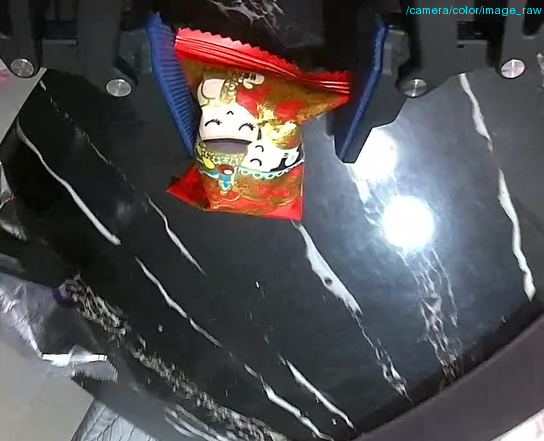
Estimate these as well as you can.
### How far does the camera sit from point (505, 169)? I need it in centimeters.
12.6 centimeters

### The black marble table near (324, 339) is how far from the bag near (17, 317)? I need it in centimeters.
16.0 centimeters

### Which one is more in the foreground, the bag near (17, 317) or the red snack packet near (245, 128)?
the red snack packet

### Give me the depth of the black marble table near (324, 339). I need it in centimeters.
18.5 centimeters

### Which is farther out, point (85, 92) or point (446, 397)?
point (446, 397)

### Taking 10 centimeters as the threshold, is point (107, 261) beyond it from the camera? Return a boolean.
true

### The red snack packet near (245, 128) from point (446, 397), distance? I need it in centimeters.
22.4 centimeters

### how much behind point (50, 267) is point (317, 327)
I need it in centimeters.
5.5 centimeters

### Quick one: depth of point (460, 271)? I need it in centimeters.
15.4 centimeters

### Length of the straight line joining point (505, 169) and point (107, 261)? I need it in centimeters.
20.8 centimeters

